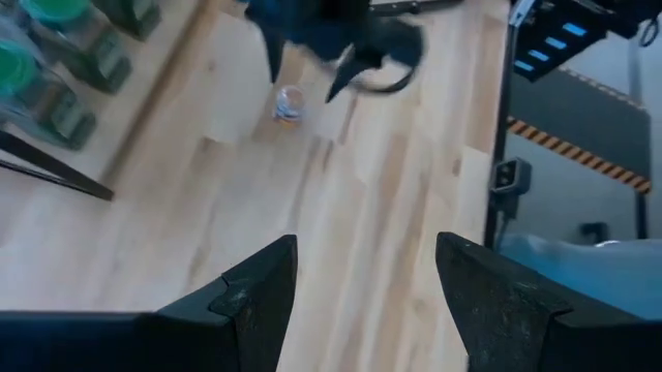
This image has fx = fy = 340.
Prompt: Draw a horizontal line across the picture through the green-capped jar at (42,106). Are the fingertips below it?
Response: Yes.

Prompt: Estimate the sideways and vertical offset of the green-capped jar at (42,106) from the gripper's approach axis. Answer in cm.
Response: Move the gripper 23.4 centimetres to the left and 2.8 centimetres up.

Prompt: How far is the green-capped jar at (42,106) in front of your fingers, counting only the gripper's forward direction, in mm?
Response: About 163 millimetres along the axis.

